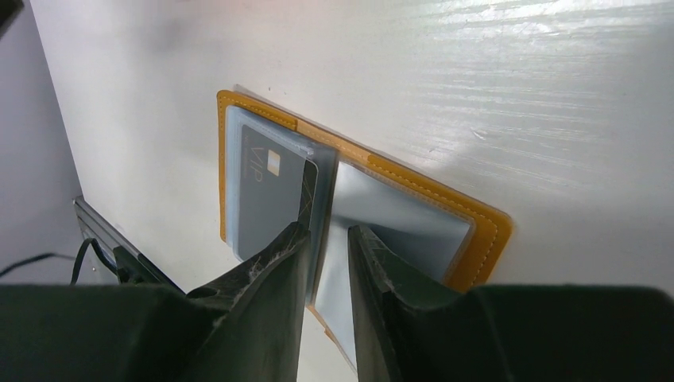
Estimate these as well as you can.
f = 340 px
Which way should the camera pan to push the card holder at (445, 231) further from the centre of the view, right or left?
left

If the card holder at (445, 231) were pushed directly toward the centre of the photo, which way would it move in the image, right or left?
left

